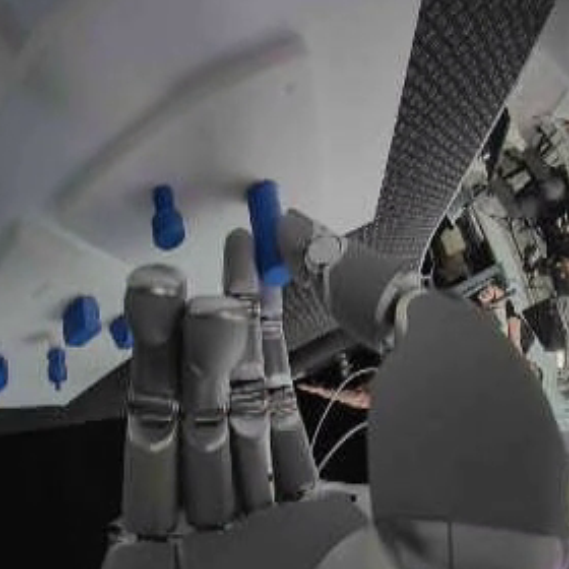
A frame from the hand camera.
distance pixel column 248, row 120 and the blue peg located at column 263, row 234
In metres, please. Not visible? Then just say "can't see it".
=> 0.041m or so.
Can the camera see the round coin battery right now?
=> No.
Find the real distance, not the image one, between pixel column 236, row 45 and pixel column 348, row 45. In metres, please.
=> Looks like 0.043m.
